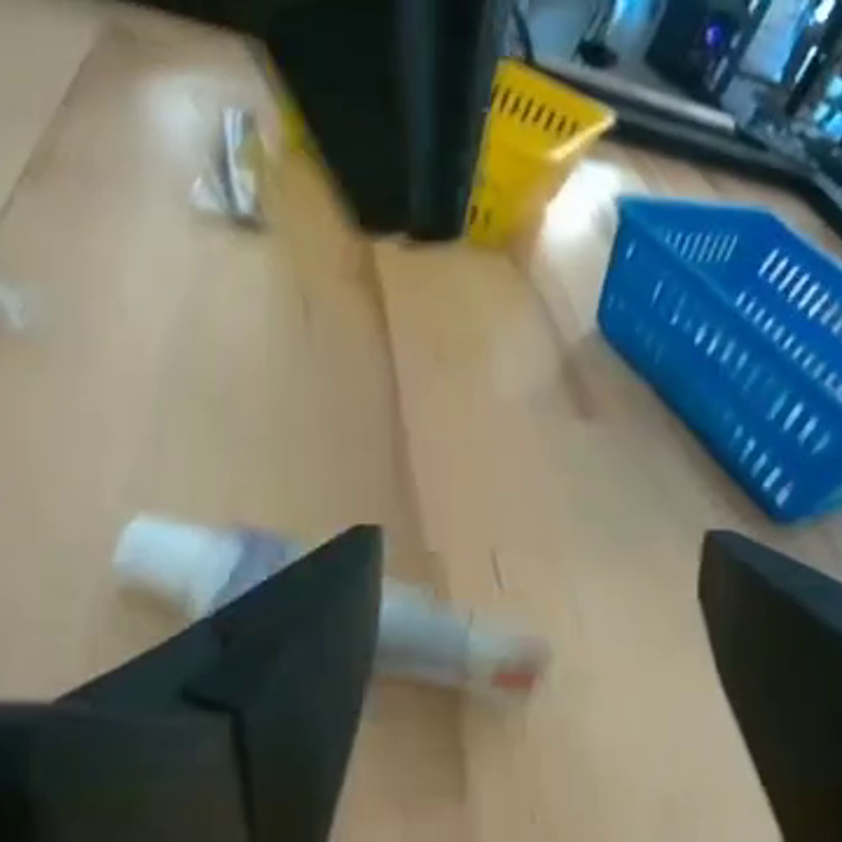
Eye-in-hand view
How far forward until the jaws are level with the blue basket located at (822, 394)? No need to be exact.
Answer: approx. 14 cm
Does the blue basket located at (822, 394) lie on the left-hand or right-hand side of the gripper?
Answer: right
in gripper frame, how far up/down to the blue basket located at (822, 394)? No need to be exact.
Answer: down 2 cm
